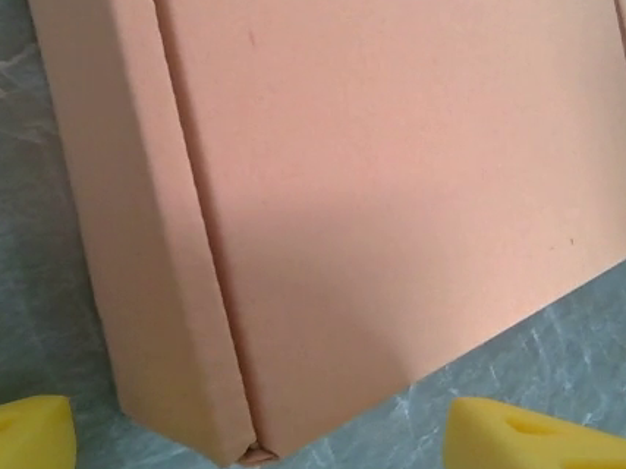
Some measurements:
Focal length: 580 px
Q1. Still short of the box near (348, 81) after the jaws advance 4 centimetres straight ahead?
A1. No

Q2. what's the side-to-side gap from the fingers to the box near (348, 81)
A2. Right by 1.4 centimetres

